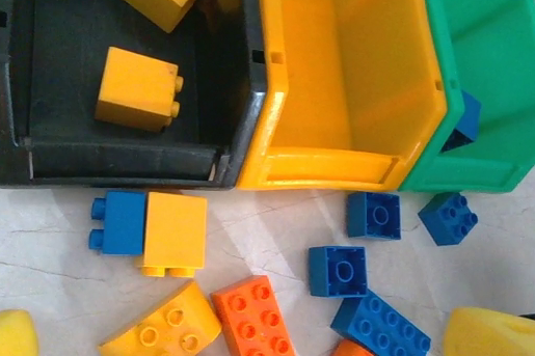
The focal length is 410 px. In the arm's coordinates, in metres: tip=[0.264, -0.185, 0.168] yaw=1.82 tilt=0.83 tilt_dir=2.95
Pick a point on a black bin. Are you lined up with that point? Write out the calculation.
Black bin: at (8, 82)
Going straight down, the gripper lands at: (124, 309)
Error right in the picture ≈ -0.062 m
Error up in the picture ≈ 0.089 m
Picture right, in the arm's axes = (cos(yaw), sin(yaw)) = (cos(1.82), sin(1.82)) = (-0.247, 0.969)
Picture up, in the arm's axes = (-sin(yaw), cos(yaw)) = (-0.969, -0.247)
Move = error right * picture right + error up * picture up = -0.062 * (-0.247, 0.969) + 0.089 * (-0.969, -0.247) = (-0.071, -0.082) m
New position = tip + move = (0.264, -0.185) + (-0.071, -0.082) = (0.193, -0.267) m
Length of the move = sqrt((-0.071)^2 + (-0.082)^2) = 0.108 m
Lined up (within 0.02 m)? 0.108 >= 0.02, so no
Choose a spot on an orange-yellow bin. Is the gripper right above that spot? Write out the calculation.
Orange-yellow bin: at (304, 170)
Going straight down, the gripper lands at: (124, 309)
Error right in the picture ≈ 0.094 m
Error up in the picture ≈ 0.078 m
Picture right, in the arm's axes = (cos(yaw), sin(yaw)) = (cos(1.82), sin(1.82)) = (-0.247, 0.969)
Picture up, in the arm's axes = (-sin(yaw), cos(yaw)) = (-0.969, -0.247)
Move = error right * picture right + error up * picture up = 0.094 * (-0.247, 0.969) + 0.078 * (-0.969, -0.247) = (-0.099, 0.072) m
New position = tip + move = (0.264, -0.185) + (-0.099, 0.072) = (0.165, -0.113) m
Length of the move = sqrt((-0.099)^2 + 0.072^2) = 0.122 m
Lined up (within 0.02 m)? 0.122 >= 0.02, so no
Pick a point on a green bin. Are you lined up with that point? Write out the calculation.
Green bin: at (491, 51)
Going straight down, the gripper lands at: (124, 309)
Error right in the picture ≈ 0.275 m
Error up in the picture ≈ 0.197 m
Picture right, in the arm's axes = (cos(yaw), sin(yaw)) = (cos(1.82), sin(1.82)) = (-0.247, 0.969)
Picture up, in the arm's axes = (-sin(yaw), cos(yaw)) = (-0.969, -0.247)
Move = error right * picture right + error up * picture up = 0.275 * (-0.247, 0.969) + 0.197 * (-0.969, -0.247) = (-0.259, 0.218) m
New position = tip + move = (0.264, -0.185) + (-0.259, 0.218) = (0.005, 0.033) m
Length of the move = sqrt((-0.259)^2 + 0.218^2) = 0.339 m
Lined up (within 0.02 m)? 0.339 >= 0.02, so no
